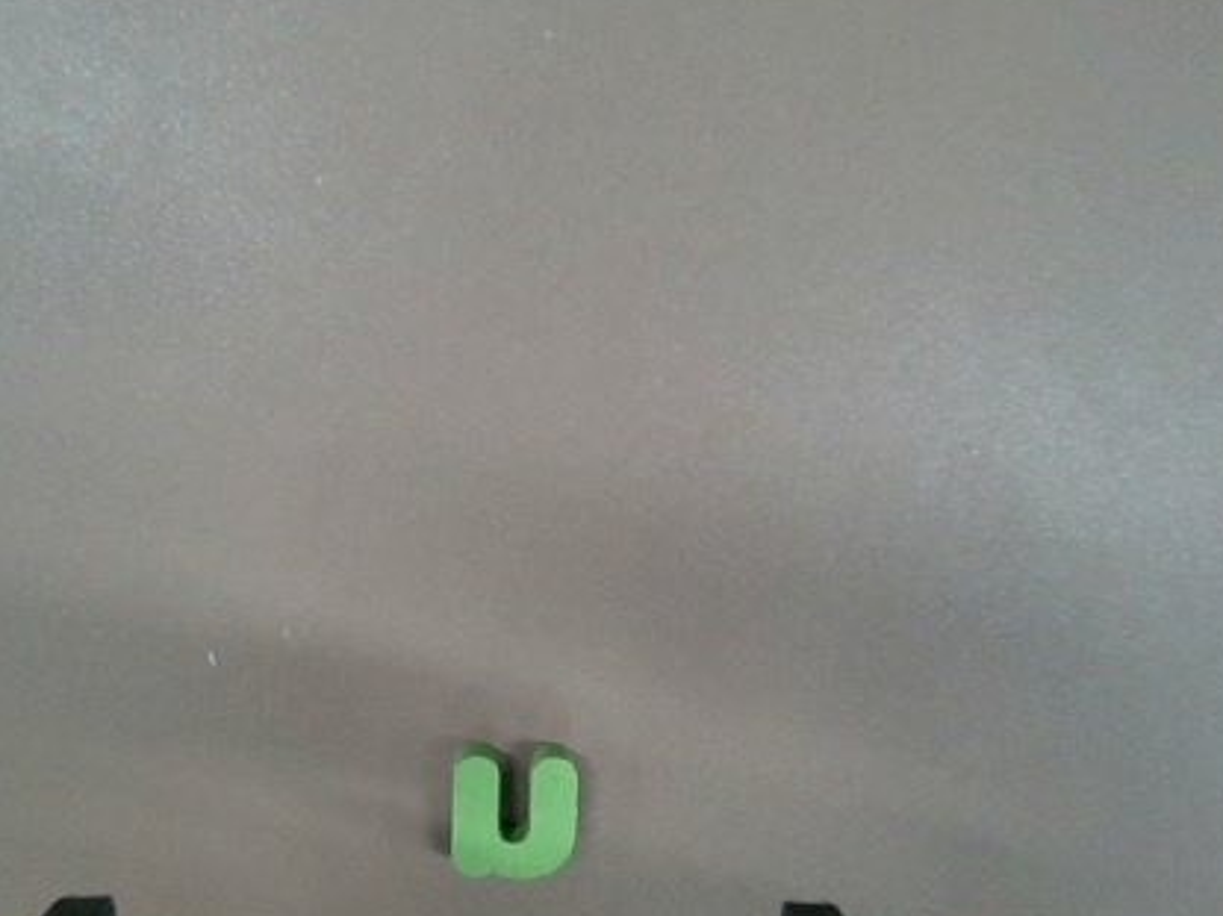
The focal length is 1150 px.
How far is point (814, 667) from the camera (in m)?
0.22
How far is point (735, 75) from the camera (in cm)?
20.1
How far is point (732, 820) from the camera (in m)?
0.22
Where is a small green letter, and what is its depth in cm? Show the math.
Position in the image: (487, 846)
Endpoints: (452, 809), (576, 814)
Size in pixels = sqrt((576 - 452)^2 + (814 - 809)^2) = 124 px
True size ≈ 2.3 cm
Distance = focal length * true size / size in pixels = 1150 * 2.3 / 124 = 21.3 cm
